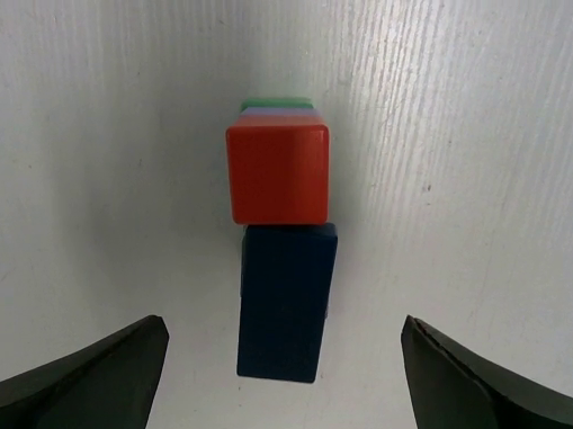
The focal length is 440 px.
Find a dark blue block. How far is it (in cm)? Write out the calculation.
Pixel: (287, 259)
Endpoints: (242, 297), (326, 303)
Span in pixels = √((326 - 242)² + (303 - 297)²) = 84 px
Physical span ≈ 2.9 cm
Distance = focal length · physical span / span in pixels = 440 · 2.9 / 84 = 15.2 cm
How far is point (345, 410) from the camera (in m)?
0.29
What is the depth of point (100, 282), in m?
0.25
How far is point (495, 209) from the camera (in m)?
0.23
